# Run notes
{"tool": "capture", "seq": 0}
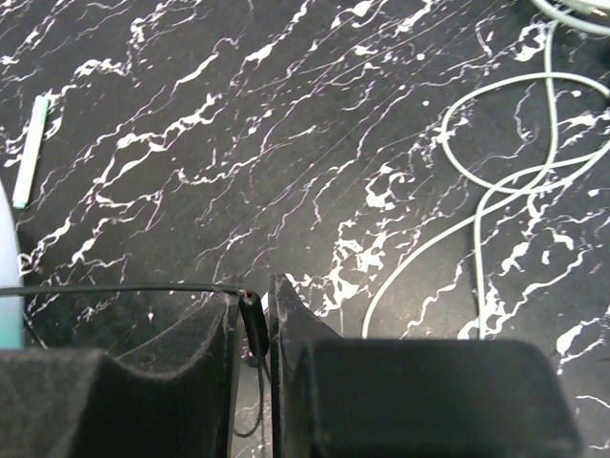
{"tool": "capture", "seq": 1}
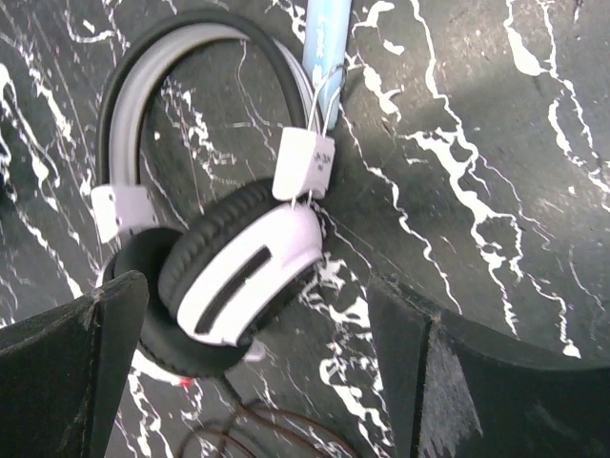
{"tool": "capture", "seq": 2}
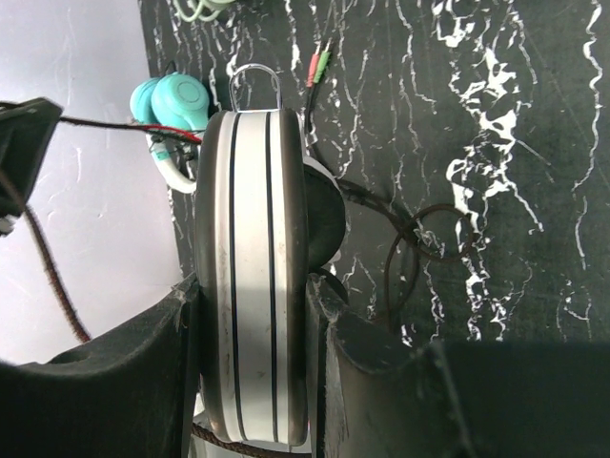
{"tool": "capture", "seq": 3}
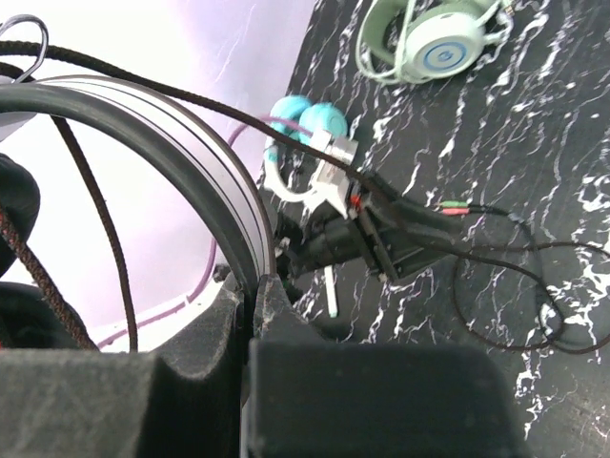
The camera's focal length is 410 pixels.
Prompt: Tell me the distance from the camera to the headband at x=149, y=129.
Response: 0.109 metres.

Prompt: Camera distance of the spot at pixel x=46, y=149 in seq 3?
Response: 0.611 metres.

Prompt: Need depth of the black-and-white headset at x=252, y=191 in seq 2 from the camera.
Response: 0.135 metres.

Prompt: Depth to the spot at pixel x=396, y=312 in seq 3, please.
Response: 0.621 metres.

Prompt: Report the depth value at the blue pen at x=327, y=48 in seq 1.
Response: 0.229 metres.

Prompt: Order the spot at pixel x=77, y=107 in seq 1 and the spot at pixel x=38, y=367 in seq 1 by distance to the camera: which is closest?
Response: The spot at pixel x=38, y=367 in seq 1.

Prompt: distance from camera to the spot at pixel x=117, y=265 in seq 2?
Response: 0.746 metres.

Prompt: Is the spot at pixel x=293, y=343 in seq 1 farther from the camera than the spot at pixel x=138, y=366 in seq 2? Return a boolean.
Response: True

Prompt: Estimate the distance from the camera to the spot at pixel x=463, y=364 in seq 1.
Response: 0.077 metres.

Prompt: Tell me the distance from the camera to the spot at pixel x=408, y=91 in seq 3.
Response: 0.663 metres.

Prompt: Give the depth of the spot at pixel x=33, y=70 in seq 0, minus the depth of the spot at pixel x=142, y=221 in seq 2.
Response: -0.332 metres.

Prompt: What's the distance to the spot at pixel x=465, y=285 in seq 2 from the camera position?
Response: 0.388 metres.

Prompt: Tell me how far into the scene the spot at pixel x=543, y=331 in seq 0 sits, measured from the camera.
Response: 0.332 metres.

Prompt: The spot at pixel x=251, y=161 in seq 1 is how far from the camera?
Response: 0.273 metres.

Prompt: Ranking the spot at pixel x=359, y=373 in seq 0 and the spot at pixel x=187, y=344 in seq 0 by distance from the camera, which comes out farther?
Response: The spot at pixel x=187, y=344 in seq 0.

